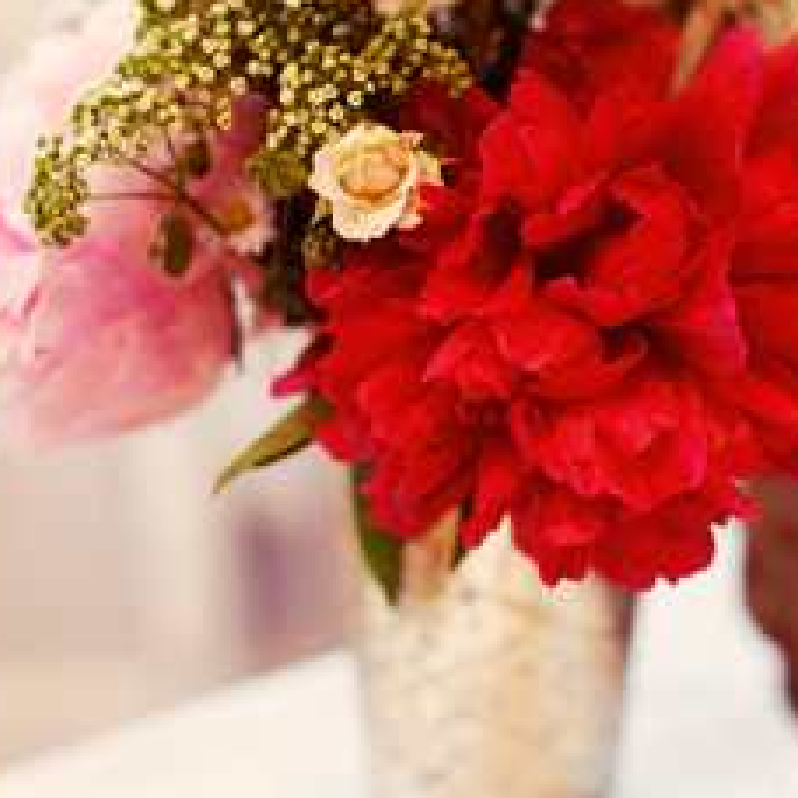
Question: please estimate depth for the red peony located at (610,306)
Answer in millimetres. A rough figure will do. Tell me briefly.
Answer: Estimated at 626 mm.

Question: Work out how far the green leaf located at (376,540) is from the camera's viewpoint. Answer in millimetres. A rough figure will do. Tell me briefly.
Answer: Depth: 740 mm.

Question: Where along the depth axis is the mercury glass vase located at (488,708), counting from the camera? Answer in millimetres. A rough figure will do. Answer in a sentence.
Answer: It's 769 mm away.

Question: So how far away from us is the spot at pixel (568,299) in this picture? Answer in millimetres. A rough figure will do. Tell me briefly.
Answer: Somewhere near 630 mm.

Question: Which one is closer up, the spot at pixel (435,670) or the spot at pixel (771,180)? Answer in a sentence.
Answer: Pretty sure it's the spot at pixel (771,180).

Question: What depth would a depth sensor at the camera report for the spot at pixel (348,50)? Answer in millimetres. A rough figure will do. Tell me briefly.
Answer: 658 mm from the camera.

